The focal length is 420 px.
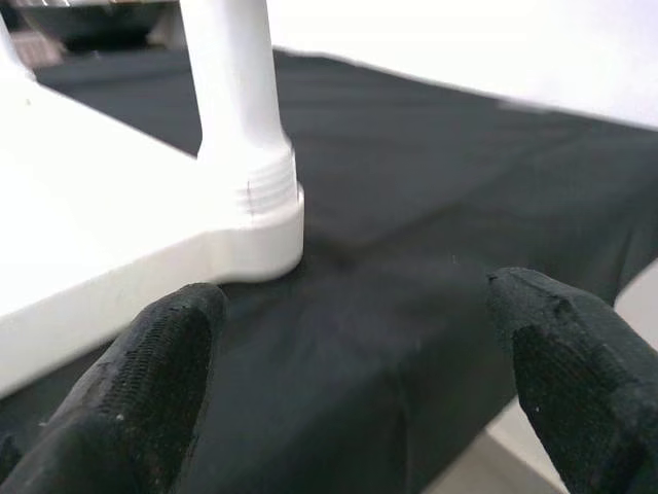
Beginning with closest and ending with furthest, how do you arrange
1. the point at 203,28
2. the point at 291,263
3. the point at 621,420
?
1. the point at 621,420
2. the point at 203,28
3. the point at 291,263

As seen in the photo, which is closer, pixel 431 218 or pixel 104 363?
pixel 104 363

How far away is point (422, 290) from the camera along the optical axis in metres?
0.229

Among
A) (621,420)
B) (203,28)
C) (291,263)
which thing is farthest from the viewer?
(291,263)

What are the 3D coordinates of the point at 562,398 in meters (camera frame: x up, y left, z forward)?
(-0.025, -0.039, 0.071)

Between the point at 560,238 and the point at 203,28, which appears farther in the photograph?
the point at 560,238

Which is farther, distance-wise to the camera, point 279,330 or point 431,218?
point 431,218

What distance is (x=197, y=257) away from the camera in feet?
0.683

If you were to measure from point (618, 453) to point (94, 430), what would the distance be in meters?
0.074

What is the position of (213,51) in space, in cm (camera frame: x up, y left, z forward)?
(8.4, 5.1, 17.7)

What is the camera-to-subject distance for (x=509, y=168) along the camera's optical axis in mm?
375

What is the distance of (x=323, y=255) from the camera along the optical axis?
255 millimetres

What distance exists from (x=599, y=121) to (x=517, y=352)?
51.9cm

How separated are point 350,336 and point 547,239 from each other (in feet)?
0.541

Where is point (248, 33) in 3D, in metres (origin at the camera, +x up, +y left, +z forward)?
(0.091, 0.036, 0.176)

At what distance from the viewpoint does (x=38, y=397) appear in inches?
6.57

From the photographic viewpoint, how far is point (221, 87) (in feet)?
0.602

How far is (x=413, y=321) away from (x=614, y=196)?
23.6cm

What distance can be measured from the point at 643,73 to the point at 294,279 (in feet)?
1.538

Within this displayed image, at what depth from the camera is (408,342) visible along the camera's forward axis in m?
0.198

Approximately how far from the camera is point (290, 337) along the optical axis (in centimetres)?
19.9

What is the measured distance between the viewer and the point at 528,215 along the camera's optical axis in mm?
302

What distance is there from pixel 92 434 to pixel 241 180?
155 mm
